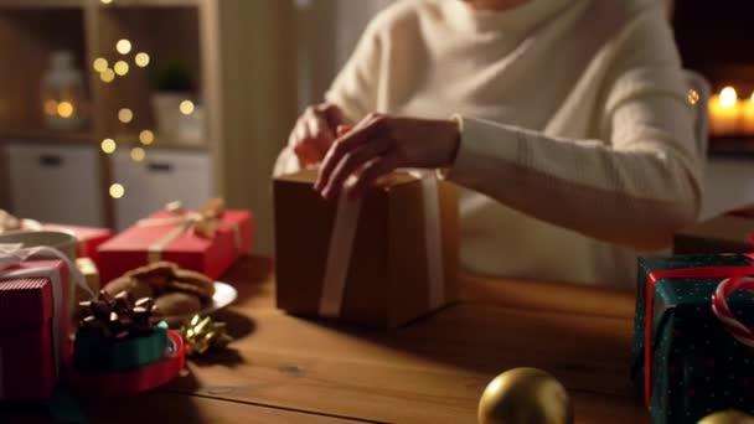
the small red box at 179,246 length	0.2 m
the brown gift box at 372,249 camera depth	1.5 m
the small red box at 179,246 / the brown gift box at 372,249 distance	0.3 m
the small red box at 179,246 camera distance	1.6 m
